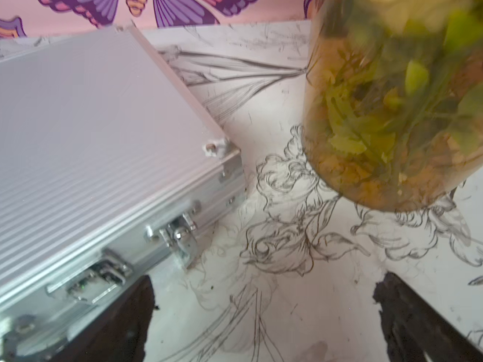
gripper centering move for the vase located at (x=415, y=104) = right by 7.6 cm / up by 5.0 cm
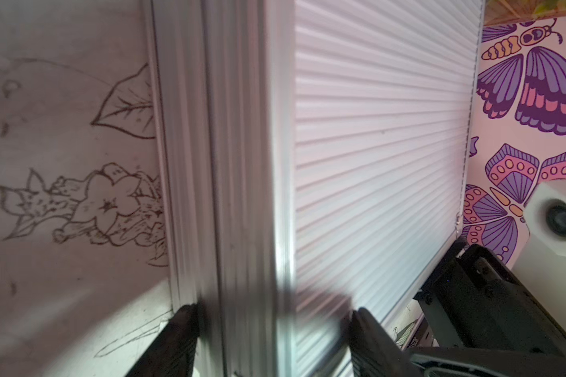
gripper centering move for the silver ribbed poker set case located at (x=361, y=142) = right by 2.5 cm / up by 5.9 cm
